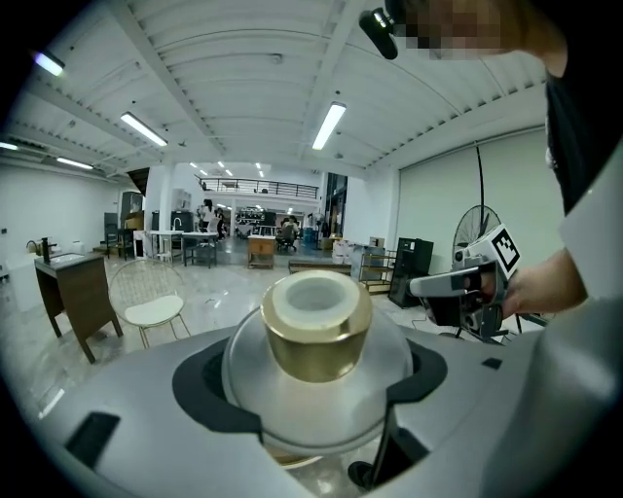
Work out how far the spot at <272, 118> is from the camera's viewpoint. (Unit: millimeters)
Approximately 1982 mm.
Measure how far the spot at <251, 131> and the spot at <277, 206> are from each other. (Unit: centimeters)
I'd say 415.4 cm.
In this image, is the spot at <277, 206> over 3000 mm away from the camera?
yes
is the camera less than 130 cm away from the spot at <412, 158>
no
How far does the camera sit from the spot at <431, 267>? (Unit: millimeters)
I'd estimate 2161 mm.
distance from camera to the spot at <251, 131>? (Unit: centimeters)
Its depth is about 235.5 cm.
